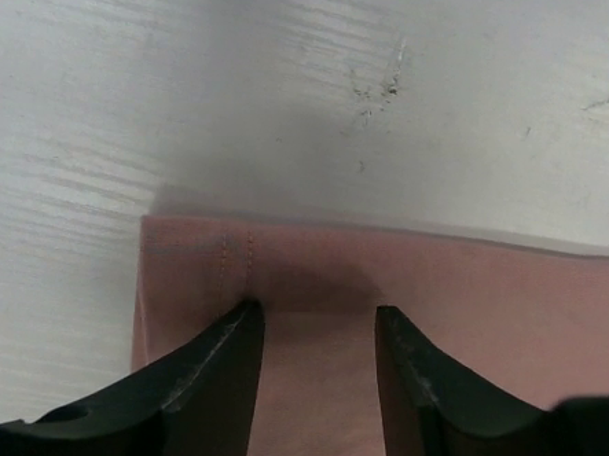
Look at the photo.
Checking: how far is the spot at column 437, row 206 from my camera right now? 5.9 in
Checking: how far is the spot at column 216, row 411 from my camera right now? 3.8 in
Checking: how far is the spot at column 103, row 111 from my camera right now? 5.1 in
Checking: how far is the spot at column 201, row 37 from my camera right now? 5.0 in
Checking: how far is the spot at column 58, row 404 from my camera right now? 6.3 in
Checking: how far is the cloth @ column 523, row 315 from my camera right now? 6.4 in
